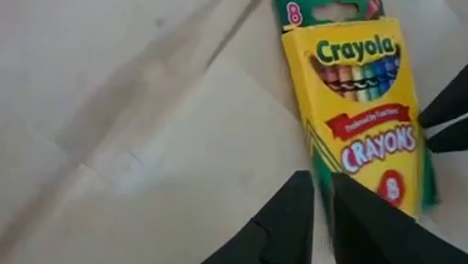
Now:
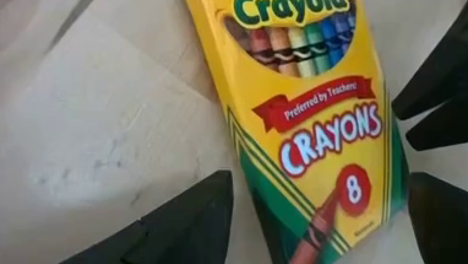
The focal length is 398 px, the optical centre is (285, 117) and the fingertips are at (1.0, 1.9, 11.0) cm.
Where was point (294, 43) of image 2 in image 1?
[355, 77]
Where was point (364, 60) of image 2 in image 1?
[404, 92]
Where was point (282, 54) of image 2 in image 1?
[346, 84]
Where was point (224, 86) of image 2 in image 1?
[307, 105]
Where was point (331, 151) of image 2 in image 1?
[377, 158]
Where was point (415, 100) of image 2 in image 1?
[437, 113]
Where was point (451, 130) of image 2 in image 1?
[463, 139]
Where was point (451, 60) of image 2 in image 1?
[466, 87]
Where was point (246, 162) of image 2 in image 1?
[318, 160]
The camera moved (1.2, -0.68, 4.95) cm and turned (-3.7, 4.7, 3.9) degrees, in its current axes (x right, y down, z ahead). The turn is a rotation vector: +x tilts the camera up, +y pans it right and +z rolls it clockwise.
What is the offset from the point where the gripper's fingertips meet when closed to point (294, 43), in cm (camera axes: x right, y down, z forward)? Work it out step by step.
In image 1: (355, 77)
Lens distortion: small
Without the rotation = (355, 77) rotated by (3.7, -4.7, -3.9) degrees = (318, 48)
Shift in x = 318 - 294 = 24 px
Pixels from centre = 318 - 285 = 33 px
Depth = (focal length * move right - pixels from centre * move ahead) / shift = (398 * 1.2 - 33 * 4.95) / 24 = (477.6 - 163.35) / 24 = 314.25 / 24 = 13.1 cm
Right of the camera = (x - centre x) * depth / focal length = (294 - 285) * 13.1 / 398 = 0.3 cm
Down from the camera = (y - centre y) * depth / focal length = (43 - 117) * 13.1 / 398 = -2.4 cm
From the fingertips = (right, down, depth) - fingertips = (0.3, -2.4, 13.1) - (1.0, 1.9, 11.0) = (-0.7, -4.3, 2.1) cm
Is that point where the fingertips would close? no
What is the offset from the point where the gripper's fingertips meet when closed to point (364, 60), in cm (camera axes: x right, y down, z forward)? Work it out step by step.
In image 1: (404, 92)
Lens distortion: small
Without the rotation = (404, 92) rotated by (3.7, -4.7, -3.9) degrees = (367, 60)
Shift in x = 367 - 364 = 3 px, too small to triangulate
Depth by eye ~ 15.0 cm
Right of the camera = (x - centre x) * depth / focal length = (364 - 285) * 15.0 / 398 = 3.0 cm
Down from the camera = (y - centre y) * depth / focal length = (60 - 117) * 15.0 / 398 = -2.1 cm
From the fingertips = (right, down, depth) - fingertips = (3.0, -2.1, 15.0) - (1.0, 1.9, 11.0) = (2.0, -4.0, 4.0) cm
Is that point where the fingertips would close? no
